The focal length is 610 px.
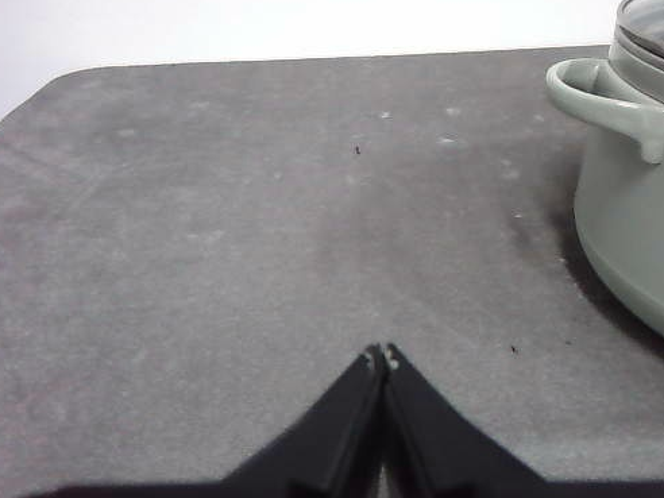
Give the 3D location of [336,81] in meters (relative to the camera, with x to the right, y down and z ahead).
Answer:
(0.005, -0.184, 0.672)

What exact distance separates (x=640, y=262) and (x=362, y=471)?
0.718 ft

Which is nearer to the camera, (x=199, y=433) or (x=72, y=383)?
(x=199, y=433)

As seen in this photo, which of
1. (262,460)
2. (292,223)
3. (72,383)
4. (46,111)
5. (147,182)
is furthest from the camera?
(46,111)

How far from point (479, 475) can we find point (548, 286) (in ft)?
0.917

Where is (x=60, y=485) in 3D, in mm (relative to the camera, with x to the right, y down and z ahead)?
(-107, 94, 256)

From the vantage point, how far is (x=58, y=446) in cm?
27.2

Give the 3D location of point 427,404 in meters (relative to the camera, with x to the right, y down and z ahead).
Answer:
(0.016, 0.026, 0.101)

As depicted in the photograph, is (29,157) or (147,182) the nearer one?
(147,182)

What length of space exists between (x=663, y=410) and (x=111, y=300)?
28.8 centimetres

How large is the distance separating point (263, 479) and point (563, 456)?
0.201 metres

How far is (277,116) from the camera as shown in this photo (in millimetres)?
592

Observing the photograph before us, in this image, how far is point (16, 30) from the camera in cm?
73.4

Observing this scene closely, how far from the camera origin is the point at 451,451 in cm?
8.6

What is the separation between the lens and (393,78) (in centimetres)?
67.1

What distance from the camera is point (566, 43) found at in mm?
746

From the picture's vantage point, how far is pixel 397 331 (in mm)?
317

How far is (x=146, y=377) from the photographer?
302 millimetres

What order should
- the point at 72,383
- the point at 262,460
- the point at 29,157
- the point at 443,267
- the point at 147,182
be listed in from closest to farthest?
the point at 262,460
the point at 72,383
the point at 443,267
the point at 147,182
the point at 29,157

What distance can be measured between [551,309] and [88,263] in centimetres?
27.6

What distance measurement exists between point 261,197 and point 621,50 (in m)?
0.262

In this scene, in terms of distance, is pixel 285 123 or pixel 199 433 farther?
pixel 285 123

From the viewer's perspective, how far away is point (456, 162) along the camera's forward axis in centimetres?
48.4
